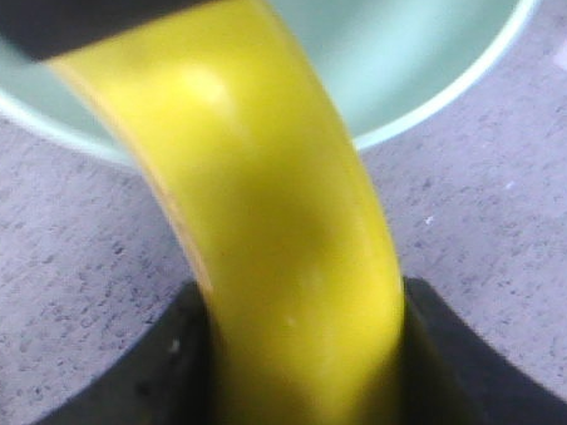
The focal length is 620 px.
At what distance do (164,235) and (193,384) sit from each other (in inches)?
6.09

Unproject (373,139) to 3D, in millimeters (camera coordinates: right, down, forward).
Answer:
(23, -19, 157)

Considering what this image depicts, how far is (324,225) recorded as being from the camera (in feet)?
0.312

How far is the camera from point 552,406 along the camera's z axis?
0.072 meters

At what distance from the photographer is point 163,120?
0.095 m

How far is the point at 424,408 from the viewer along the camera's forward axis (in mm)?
93

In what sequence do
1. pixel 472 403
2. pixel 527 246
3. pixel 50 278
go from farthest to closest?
pixel 527 246, pixel 50 278, pixel 472 403

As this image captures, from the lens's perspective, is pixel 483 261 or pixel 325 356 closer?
pixel 325 356

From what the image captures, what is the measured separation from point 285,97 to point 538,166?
20.2cm

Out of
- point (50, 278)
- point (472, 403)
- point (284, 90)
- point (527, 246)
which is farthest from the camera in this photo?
point (527, 246)

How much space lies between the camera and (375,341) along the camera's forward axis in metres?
0.098

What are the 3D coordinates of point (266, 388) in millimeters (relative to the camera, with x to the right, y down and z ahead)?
(-3, 27, 96)

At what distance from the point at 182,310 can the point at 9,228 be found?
16.1 centimetres

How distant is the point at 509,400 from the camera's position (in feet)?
0.241

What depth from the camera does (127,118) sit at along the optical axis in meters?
0.097

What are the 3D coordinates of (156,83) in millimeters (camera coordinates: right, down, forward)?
(-19, -20, 94)

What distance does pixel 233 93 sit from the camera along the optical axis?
0.304 feet

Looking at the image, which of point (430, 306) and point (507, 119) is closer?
point (430, 306)

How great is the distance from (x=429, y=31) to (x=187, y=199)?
149mm

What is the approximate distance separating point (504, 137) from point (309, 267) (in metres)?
0.198

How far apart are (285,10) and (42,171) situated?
0.117 meters

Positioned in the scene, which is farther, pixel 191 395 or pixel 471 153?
pixel 471 153

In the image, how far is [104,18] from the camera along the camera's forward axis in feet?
0.240
